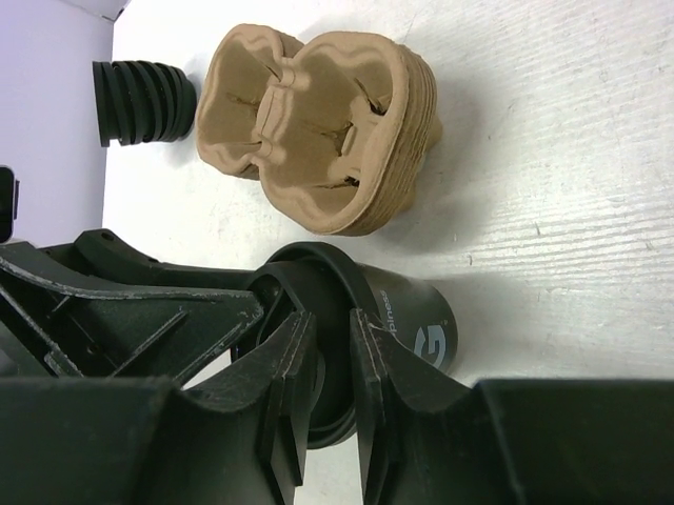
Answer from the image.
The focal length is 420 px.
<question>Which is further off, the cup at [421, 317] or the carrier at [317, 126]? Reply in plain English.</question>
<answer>Measured from the camera, the farther of the cup at [421, 317] and the carrier at [317, 126] is the carrier.</answer>
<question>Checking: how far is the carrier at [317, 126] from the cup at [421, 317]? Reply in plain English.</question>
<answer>Taking depth into account, the carrier at [317, 126] and the cup at [421, 317] are 13.9 cm apart.</answer>
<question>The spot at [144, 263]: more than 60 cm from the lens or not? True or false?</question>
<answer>False.</answer>
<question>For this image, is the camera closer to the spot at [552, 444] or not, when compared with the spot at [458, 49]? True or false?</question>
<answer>True.</answer>
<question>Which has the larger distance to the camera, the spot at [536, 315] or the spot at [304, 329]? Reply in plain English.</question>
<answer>Out of the spot at [536, 315] and the spot at [304, 329], the one further from the camera is the spot at [536, 315].</answer>
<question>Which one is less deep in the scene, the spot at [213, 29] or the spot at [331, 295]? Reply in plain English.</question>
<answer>From the camera's viewpoint, the closer of the spot at [213, 29] and the spot at [331, 295] is the spot at [331, 295].</answer>
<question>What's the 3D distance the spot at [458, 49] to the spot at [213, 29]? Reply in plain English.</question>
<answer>The 3D distance between the spot at [458, 49] and the spot at [213, 29] comes to 35.2 cm.</answer>
